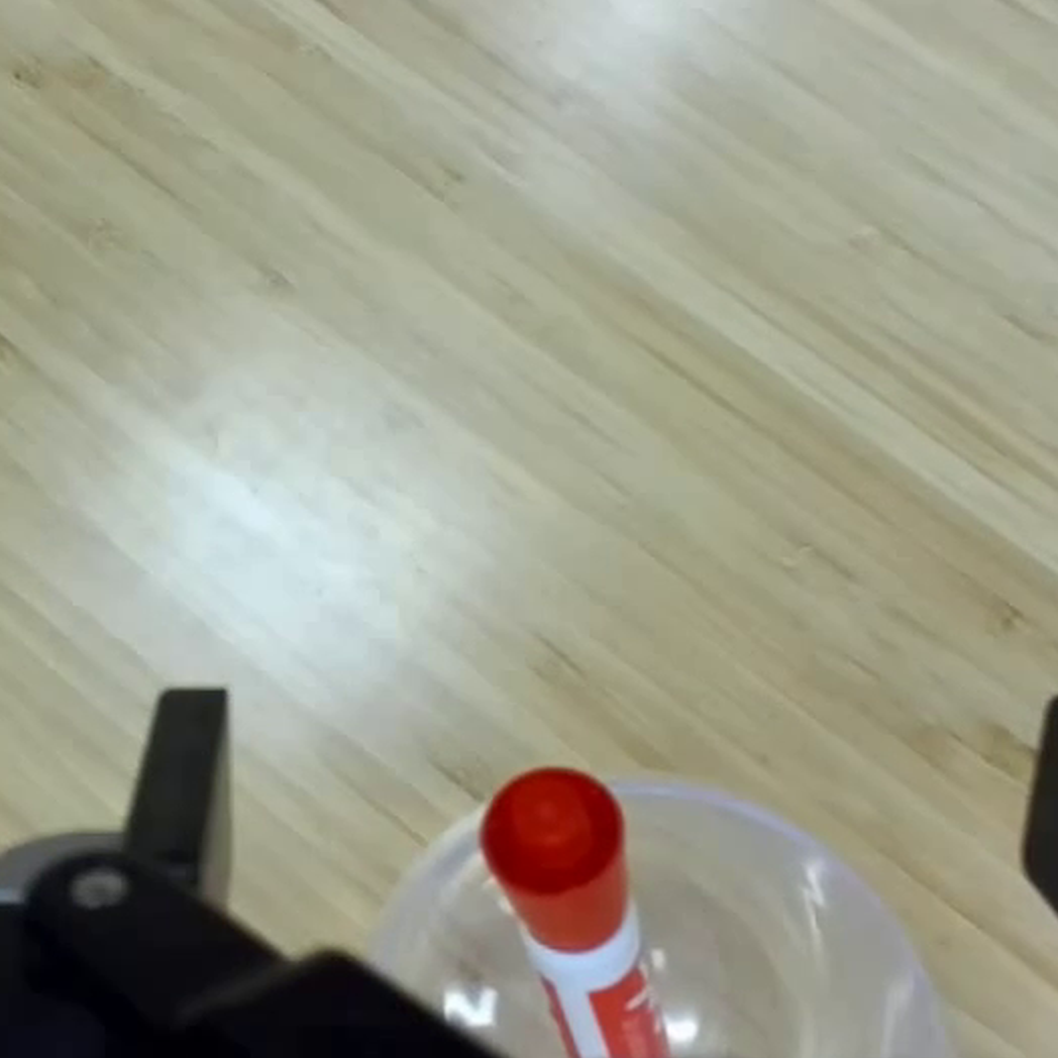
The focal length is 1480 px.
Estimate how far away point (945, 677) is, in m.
0.329
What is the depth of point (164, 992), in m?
0.102
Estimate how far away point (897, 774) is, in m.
0.326
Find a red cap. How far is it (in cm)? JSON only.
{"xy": [556, 816], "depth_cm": 18.7}
